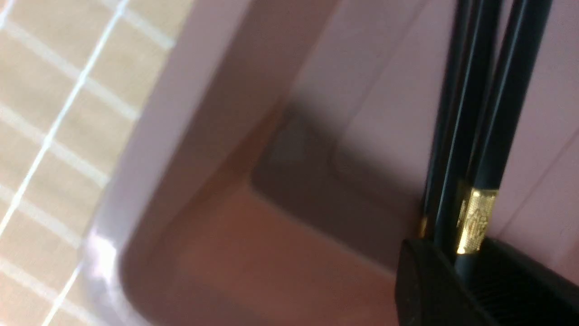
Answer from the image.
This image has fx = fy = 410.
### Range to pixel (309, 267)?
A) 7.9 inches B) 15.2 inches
A

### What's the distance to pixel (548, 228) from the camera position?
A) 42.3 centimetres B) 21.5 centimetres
B

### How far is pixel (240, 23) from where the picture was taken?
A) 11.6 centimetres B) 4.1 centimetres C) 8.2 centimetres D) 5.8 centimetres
A

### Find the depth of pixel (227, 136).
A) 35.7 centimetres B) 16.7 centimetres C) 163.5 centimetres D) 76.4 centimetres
B

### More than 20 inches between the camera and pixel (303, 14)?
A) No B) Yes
A

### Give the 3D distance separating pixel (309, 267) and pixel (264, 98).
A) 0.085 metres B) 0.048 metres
A

